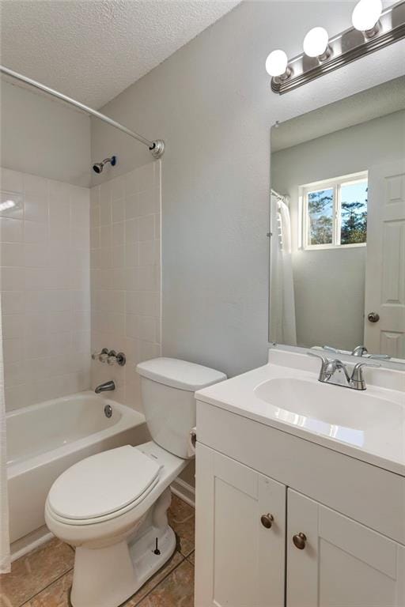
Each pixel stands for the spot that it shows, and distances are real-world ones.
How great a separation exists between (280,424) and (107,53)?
6.63ft

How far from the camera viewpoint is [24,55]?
165 cm

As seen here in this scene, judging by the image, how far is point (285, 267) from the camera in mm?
1238

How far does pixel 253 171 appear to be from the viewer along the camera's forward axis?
1311 mm

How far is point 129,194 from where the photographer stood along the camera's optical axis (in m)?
1.96

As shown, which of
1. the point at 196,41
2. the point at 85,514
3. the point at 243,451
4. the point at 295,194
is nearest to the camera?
the point at 243,451

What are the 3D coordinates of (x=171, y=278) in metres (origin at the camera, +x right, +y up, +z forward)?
(-0.18, 0.14, 1.71)

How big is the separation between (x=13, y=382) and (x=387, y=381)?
208 cm

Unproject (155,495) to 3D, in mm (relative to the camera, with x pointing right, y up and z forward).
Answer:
(-183, -748, 1166)

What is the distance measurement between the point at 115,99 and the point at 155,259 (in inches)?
47.0

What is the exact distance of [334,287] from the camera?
1.11 metres

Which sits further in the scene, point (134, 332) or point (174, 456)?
point (134, 332)

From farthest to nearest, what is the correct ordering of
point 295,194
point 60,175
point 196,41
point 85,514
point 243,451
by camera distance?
1. point 60,175
2. point 196,41
3. point 295,194
4. point 85,514
5. point 243,451

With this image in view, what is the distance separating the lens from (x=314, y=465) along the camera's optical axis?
71cm

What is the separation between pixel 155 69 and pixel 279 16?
0.83 m

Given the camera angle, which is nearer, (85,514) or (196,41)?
(85,514)

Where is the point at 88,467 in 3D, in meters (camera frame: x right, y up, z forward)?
(-0.47, -0.68, 1.24)

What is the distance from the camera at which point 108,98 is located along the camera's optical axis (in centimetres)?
205

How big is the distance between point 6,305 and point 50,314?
0.27m

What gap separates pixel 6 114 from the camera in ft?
6.18

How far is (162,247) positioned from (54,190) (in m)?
1.00

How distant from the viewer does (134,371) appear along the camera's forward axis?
1948mm
